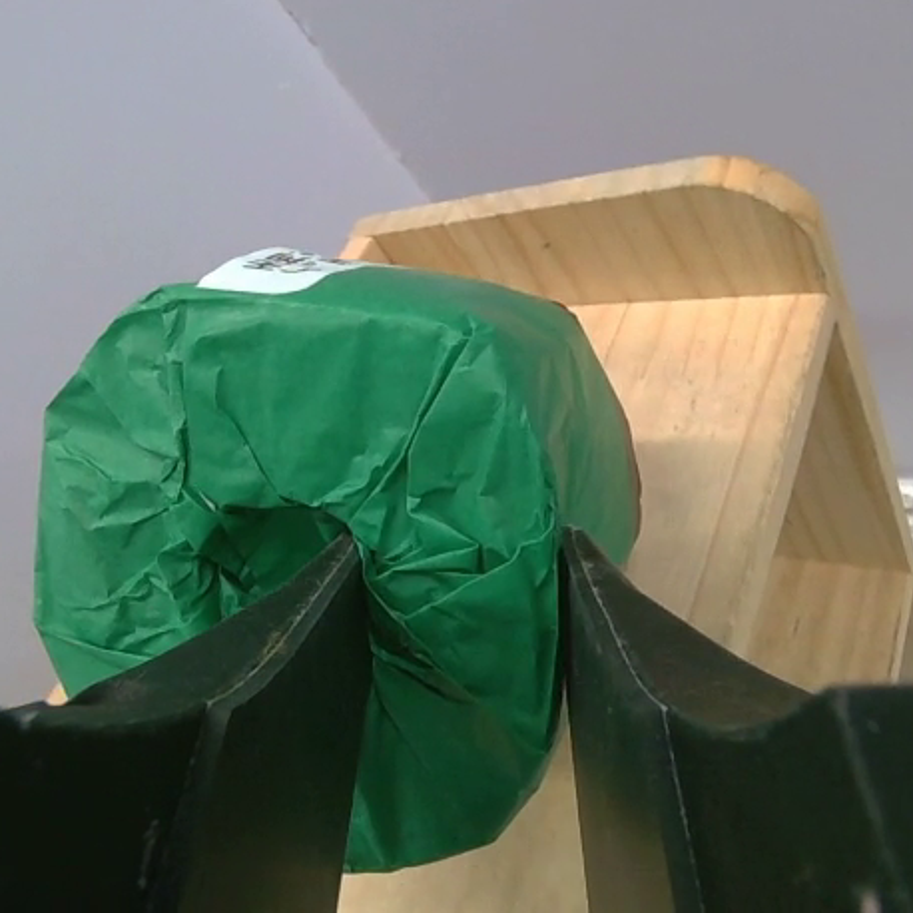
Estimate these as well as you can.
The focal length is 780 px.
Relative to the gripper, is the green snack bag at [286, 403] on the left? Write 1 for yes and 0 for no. 1
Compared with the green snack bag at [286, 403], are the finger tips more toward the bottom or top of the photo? bottom
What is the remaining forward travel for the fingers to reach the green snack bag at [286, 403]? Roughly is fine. 6 mm
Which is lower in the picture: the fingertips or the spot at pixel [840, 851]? the spot at pixel [840, 851]
